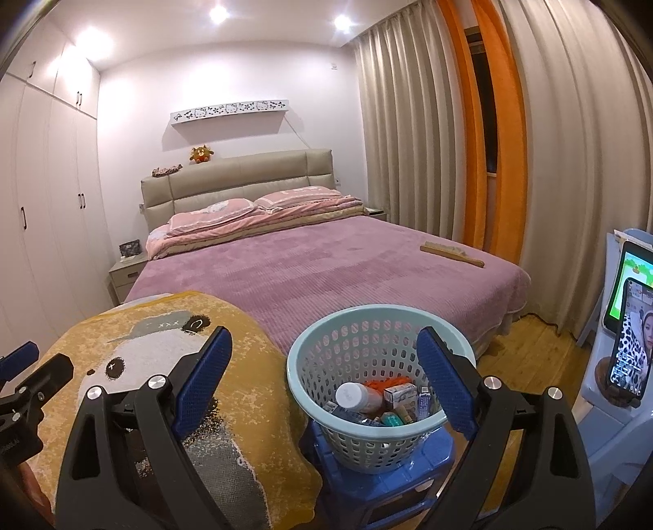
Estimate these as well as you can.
Point to a purple cover. -> column 326, row 260
Where in the image can you see a white-capped bottle? -> column 359, row 398
Point to the light-blue perforated basket. -> column 379, row 313
